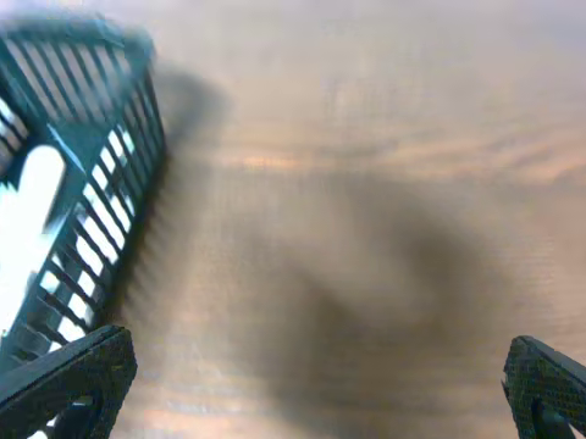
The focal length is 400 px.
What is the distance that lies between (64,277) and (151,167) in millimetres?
115

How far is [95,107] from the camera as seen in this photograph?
0.307m

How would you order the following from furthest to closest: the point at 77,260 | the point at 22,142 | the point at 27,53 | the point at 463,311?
the point at 22,142
the point at 27,53
the point at 463,311
the point at 77,260

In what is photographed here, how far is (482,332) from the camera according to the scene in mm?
232

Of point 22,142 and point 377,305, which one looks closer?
point 377,305

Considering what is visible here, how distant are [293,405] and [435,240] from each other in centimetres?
14.0

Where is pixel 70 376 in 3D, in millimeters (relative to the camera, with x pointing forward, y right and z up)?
(77, -42, -30)

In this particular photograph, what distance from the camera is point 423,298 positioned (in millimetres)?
245

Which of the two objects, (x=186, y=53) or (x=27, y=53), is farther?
(x=186, y=53)

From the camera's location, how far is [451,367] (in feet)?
0.730

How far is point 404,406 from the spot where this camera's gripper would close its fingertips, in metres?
0.147

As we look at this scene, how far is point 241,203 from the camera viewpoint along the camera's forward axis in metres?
0.289

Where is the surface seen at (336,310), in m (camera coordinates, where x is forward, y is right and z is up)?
(0.243, 0.027, -0.056)

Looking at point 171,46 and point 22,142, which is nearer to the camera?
point 22,142

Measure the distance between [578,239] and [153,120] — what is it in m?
0.307

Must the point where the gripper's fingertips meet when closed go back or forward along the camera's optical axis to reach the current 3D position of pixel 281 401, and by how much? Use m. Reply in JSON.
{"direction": "forward", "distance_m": 0.122}

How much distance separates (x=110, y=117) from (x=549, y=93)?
358mm

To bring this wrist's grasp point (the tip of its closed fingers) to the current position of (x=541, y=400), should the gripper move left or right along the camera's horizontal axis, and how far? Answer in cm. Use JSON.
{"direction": "right", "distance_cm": 4.5}

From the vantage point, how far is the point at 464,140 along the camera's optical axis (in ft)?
1.031

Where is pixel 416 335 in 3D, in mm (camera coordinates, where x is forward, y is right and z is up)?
(233, 74, -70)

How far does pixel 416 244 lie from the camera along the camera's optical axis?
26.6cm

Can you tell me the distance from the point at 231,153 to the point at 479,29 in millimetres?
291

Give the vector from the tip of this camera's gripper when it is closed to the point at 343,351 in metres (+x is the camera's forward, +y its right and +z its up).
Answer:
(0.135, 0.024, -0.043)

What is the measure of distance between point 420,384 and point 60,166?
11.29 inches

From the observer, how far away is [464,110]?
1.093ft

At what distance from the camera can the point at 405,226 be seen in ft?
0.898

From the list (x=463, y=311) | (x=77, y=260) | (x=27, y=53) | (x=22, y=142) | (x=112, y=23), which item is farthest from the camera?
(x=112, y=23)
